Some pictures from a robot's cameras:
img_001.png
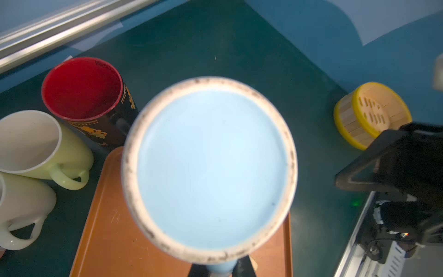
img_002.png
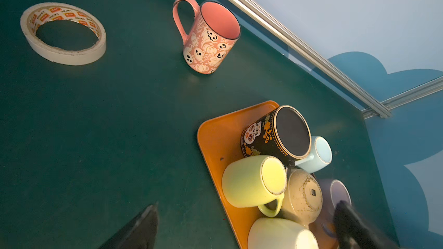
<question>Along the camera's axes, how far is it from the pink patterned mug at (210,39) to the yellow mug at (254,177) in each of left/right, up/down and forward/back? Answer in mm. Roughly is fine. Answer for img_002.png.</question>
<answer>78 mm right, 218 mm down and 59 mm back.</answer>
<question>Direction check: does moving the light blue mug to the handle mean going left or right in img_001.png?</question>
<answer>Left.</answer>
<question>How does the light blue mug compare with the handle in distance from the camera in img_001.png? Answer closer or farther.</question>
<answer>Closer.</answer>
